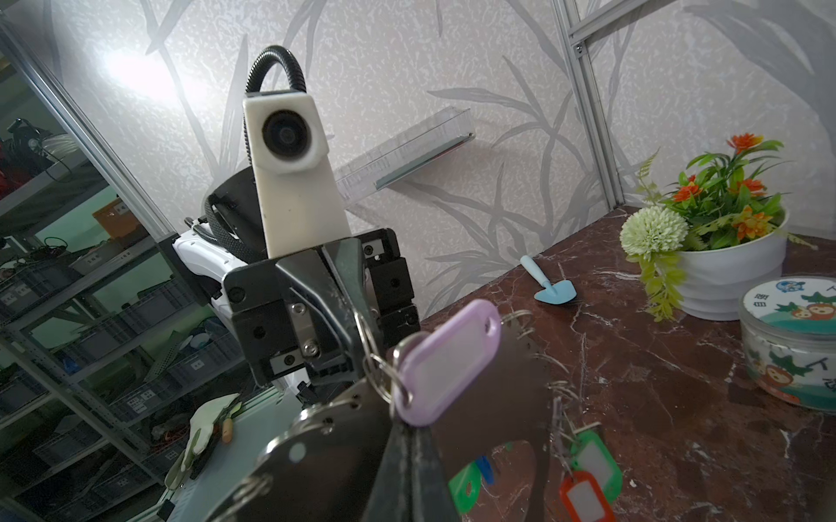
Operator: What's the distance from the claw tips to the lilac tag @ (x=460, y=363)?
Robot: Something like 0.028 meters.
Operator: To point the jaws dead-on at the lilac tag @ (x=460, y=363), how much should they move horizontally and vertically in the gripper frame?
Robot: The gripper should go 0.018 meters to the right and 0.020 meters up.
